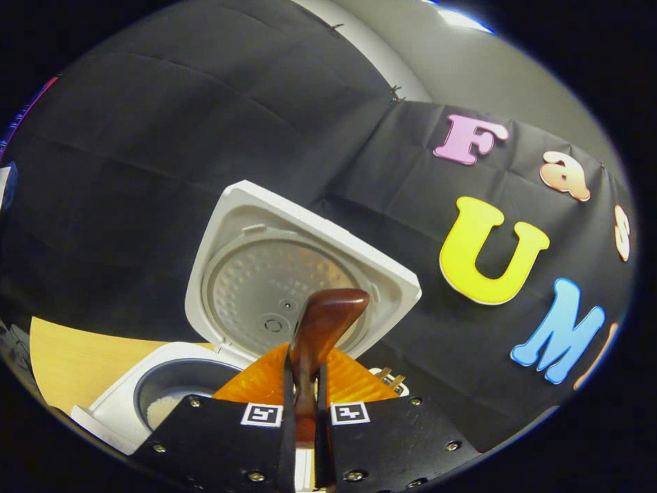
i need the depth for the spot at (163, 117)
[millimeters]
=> 494 mm.
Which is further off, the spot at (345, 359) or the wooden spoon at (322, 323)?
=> The spot at (345, 359).
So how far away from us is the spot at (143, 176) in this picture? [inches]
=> 22.0 in.
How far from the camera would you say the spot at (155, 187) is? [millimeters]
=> 609 mm.
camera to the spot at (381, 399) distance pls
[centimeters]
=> 7.3 cm.
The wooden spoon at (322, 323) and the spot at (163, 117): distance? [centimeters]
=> 89.9 cm.
